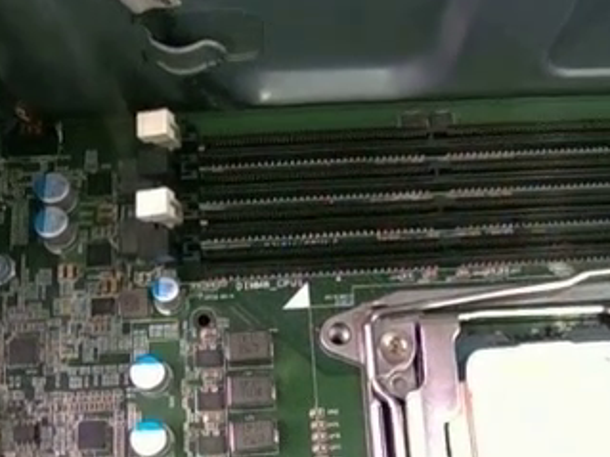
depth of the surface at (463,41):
7 inches
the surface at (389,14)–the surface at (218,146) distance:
2 inches
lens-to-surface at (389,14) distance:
7 inches
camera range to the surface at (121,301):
7 inches
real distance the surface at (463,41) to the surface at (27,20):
4 inches
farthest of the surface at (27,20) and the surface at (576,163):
the surface at (576,163)
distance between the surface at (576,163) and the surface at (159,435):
5 inches
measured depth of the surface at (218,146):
8 inches
